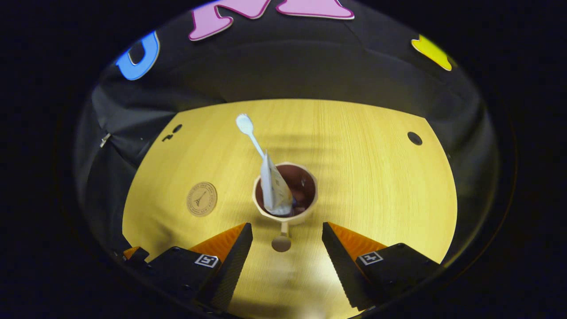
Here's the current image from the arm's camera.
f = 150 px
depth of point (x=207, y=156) 34.6 cm
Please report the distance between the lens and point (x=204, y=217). 25.1 cm
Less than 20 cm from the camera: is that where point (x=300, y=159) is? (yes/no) No
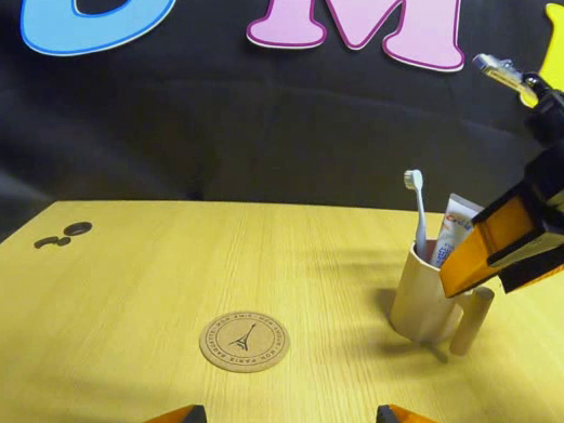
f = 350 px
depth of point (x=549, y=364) 27.7 cm
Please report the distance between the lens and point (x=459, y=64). 48.9 cm
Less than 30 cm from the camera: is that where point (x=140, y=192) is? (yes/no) No
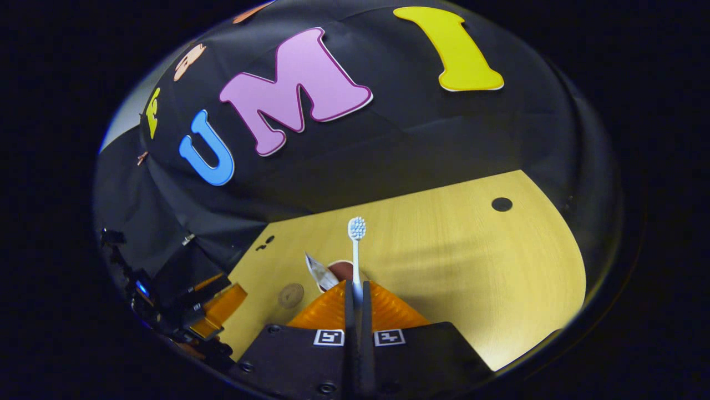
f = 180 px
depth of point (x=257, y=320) 34.1 cm
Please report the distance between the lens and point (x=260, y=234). 83.1 cm
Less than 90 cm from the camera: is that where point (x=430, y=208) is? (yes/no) Yes
